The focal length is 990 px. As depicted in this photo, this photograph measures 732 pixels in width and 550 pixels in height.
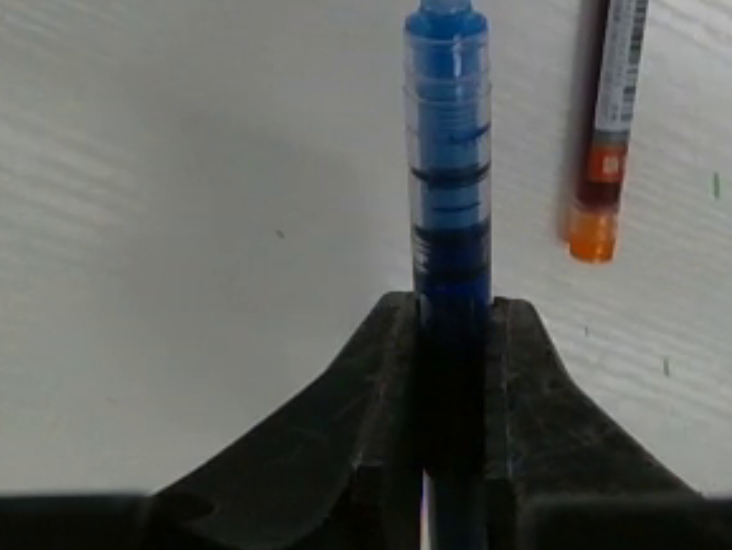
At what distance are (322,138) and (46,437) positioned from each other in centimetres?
8.2

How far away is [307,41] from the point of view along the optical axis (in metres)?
0.18

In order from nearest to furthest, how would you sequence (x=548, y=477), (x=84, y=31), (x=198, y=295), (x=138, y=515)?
(x=138, y=515), (x=548, y=477), (x=84, y=31), (x=198, y=295)

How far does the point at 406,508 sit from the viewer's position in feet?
0.33

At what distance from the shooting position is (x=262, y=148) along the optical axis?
0.19 metres

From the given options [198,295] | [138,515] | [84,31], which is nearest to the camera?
[138,515]

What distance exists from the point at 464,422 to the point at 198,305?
0.295 ft

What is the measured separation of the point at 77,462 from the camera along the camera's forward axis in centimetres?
21.3

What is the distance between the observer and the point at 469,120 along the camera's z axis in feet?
0.35

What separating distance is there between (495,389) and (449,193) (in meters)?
0.02

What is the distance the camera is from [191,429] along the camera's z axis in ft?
0.70

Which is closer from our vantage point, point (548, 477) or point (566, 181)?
point (548, 477)

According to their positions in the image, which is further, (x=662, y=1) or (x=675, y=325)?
(x=675, y=325)

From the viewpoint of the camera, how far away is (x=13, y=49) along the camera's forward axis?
0.591 feet

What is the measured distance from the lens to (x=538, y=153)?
0.20 meters

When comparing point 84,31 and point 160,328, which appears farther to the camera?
point 160,328

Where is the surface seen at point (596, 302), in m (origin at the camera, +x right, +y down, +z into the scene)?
(0.050, 0.006, 0.210)

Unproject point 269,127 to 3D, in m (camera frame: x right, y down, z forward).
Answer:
(-0.018, -0.028, 0.189)

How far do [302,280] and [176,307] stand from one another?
25mm

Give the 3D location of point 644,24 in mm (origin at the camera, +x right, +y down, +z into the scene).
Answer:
(53, -48, 182)

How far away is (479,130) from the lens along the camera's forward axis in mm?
108

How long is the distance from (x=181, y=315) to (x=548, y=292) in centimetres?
7.5
